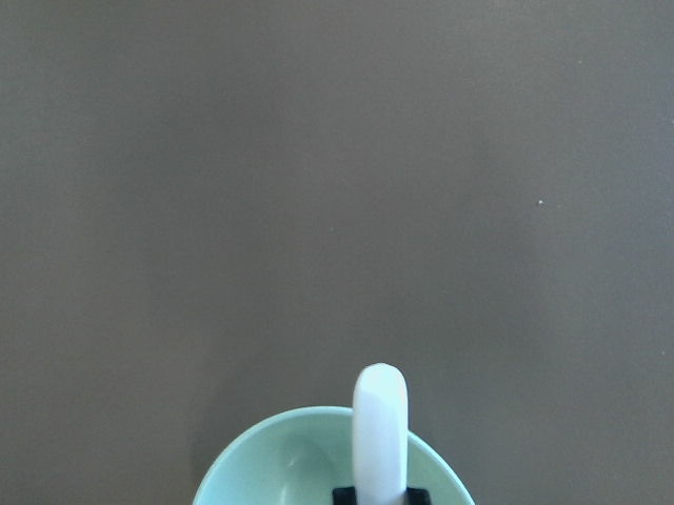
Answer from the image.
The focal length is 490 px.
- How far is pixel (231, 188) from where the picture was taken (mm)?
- That's 291 mm.
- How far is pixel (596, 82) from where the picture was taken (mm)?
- That's 255 mm.
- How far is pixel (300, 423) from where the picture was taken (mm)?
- That's 234 mm.
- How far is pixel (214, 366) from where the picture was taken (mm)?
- That's 283 mm.
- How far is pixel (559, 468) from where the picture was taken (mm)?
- That's 241 mm.
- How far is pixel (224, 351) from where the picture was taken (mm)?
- That's 282 mm.
